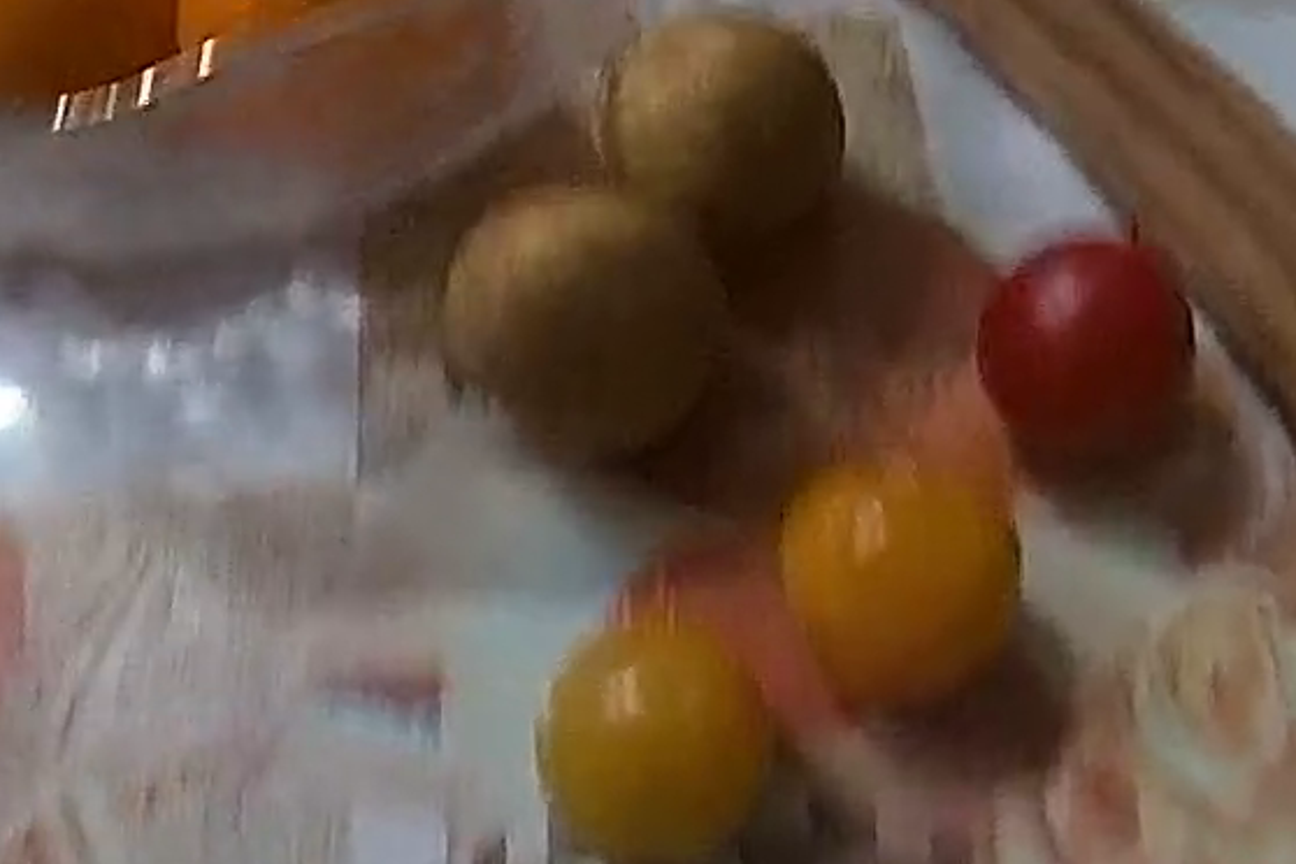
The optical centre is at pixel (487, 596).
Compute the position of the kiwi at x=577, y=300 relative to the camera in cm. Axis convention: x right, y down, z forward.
(1.1, -3.0, 12.9)
